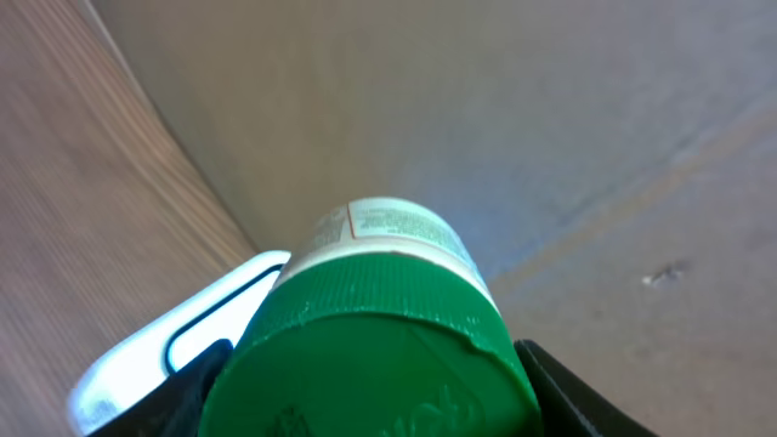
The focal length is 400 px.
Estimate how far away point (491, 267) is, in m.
0.226
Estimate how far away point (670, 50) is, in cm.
15.6
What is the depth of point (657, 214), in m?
0.173
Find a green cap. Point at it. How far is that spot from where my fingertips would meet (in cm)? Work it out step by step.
Where the fingertips would meet: pixel (384, 361), depth ≈ 9.5 cm
Green cap: pixel (376, 357), depth ≈ 6.5 cm
Forward = object depth - fingertip depth = 6.5 - 9.5 = -3.0 cm
Right of the fingertips ≈ -0.1 cm
Down from the fingertips ≈ -1.2 cm
Straight-line distance = √(forward² + right² + down²) = √((-3.0)² + (-0.1)² + (-1.2)²) = 3.2 cm
